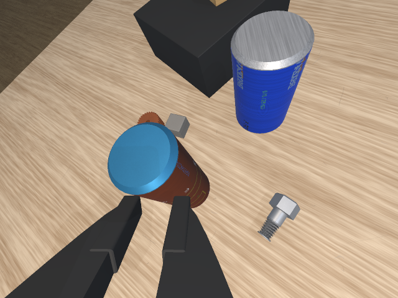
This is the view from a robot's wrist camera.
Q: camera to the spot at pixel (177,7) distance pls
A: about 0.264 m
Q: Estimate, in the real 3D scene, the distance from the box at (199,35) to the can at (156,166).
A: about 0.194 m
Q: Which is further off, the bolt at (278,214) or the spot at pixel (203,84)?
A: the spot at pixel (203,84)
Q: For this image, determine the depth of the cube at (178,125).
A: about 0.257 m
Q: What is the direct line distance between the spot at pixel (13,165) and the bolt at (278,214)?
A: about 0.443 m
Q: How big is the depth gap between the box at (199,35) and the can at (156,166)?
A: about 0.115 m
